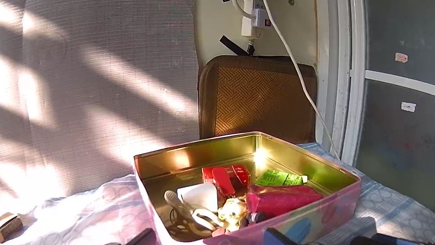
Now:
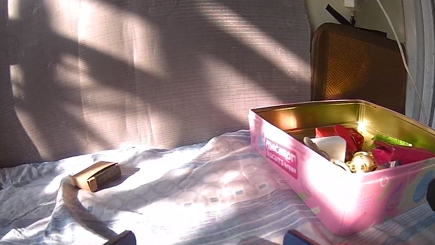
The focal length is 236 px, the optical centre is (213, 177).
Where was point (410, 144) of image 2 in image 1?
[305, 177]
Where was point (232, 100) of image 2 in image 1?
[118, 147]
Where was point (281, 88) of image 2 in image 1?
[167, 129]
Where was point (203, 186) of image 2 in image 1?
[82, 239]
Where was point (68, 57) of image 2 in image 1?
out of view
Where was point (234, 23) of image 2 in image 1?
[118, 69]
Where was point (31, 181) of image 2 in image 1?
out of view
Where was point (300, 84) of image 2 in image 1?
[187, 124]
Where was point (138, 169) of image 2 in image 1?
[36, 219]
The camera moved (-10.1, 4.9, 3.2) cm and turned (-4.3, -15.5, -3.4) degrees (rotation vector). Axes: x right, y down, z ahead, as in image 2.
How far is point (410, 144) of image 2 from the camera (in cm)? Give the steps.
Same point in image 1: (305, 177)
Lens distortion: too large to triangulate
Depth ≈ 34.8 cm
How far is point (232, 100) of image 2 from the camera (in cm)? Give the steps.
Same point in image 1: (118, 147)
Lens distortion: too large to triangulate
Depth ≈ 46.2 cm
